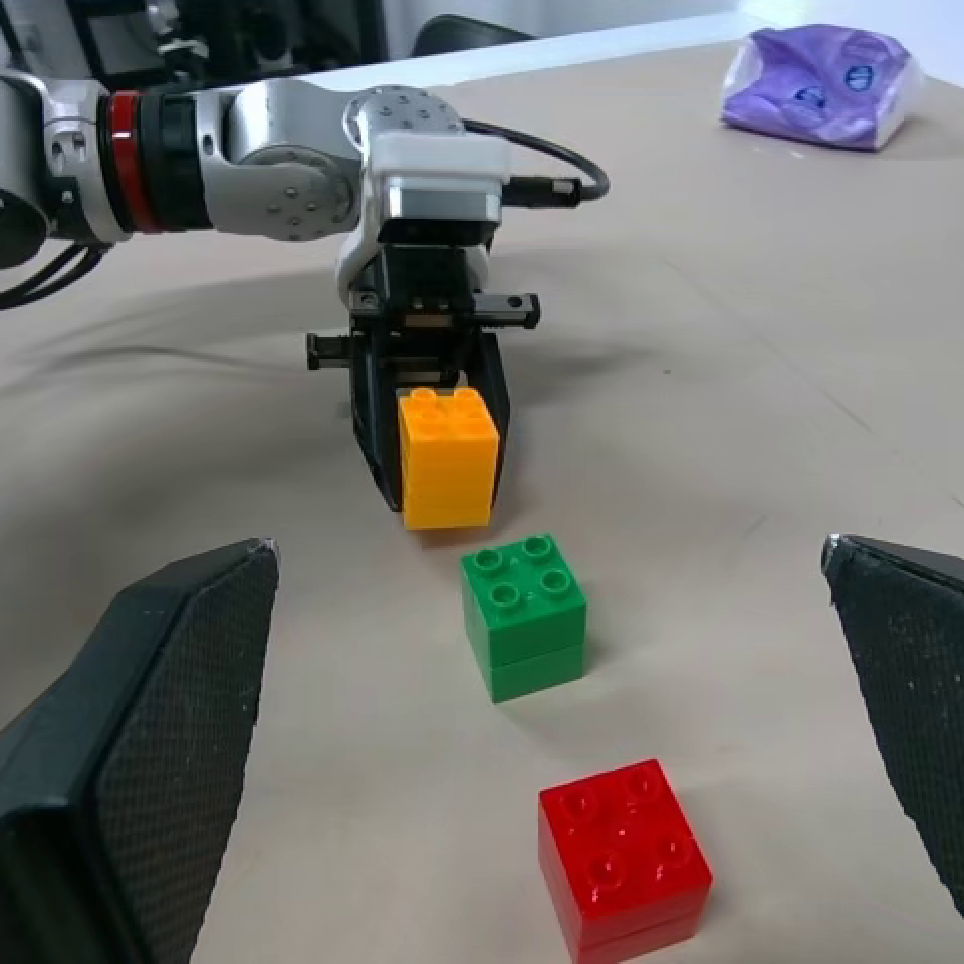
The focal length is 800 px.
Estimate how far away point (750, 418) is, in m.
0.349
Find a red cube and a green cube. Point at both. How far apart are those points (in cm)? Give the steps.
Red cube: pixel (627, 872), depth: about 16.8 cm
Green cube: pixel (523, 601), depth: about 22.6 cm
Offset in the image plane: about 5.2 cm
Depth offset = 22.6 - 16.8 = 5.8 cm
Distance = sqrt(offset in the image plane^2 + depth offset^2) = sqrt(5.2^2 + 5.8^2) = 7.8 cm
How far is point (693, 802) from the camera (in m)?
0.217
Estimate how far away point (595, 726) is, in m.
0.238
